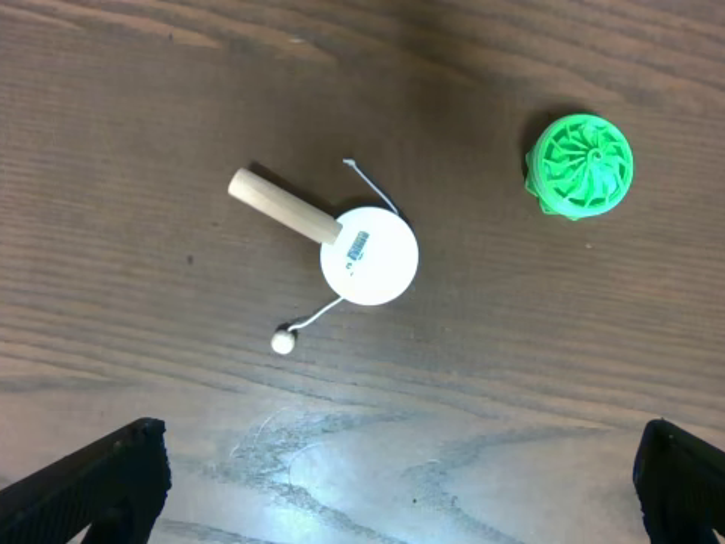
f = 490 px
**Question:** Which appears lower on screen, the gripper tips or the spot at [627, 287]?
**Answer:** The gripper tips.

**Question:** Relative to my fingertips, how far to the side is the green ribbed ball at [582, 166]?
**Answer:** Right 0.093 meters.

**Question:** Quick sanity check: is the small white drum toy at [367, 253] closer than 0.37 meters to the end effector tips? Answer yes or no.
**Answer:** Yes.

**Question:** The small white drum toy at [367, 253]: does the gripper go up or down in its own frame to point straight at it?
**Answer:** Down.

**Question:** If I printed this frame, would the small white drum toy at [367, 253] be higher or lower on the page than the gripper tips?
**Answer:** Higher.

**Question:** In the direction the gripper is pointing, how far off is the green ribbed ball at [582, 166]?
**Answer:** About 0.170 meters.

